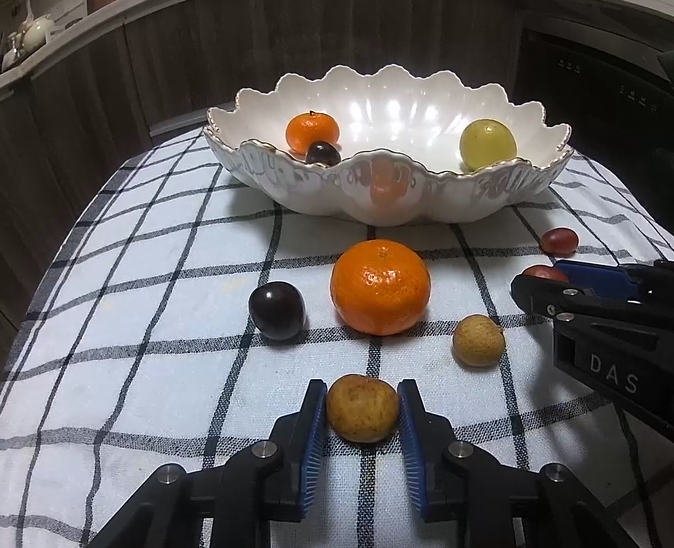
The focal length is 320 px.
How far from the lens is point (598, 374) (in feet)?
0.216

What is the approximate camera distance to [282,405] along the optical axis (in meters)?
0.123

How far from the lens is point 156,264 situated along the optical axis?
0.637 feet

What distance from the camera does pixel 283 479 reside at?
0.216ft

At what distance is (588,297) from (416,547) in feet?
0.368

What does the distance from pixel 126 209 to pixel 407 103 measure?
12.09 inches

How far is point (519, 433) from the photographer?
104mm

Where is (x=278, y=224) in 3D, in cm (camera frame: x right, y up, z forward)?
(-3.9, 3.3, 21.4)

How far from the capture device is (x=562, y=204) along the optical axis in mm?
220

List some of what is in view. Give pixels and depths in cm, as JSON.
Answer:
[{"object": "brown fruit", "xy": [363, 409], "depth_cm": 9.8}]

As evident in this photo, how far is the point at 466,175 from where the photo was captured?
0.134 metres

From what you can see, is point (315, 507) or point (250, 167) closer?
point (315, 507)

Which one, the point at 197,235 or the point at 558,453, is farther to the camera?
the point at 197,235

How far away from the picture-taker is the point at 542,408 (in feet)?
0.357

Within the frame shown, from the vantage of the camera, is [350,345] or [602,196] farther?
[602,196]

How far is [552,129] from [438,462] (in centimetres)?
25.7

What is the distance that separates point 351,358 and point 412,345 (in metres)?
0.028

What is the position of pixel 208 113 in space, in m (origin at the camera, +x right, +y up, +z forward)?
(-0.102, 0.128, 0.219)
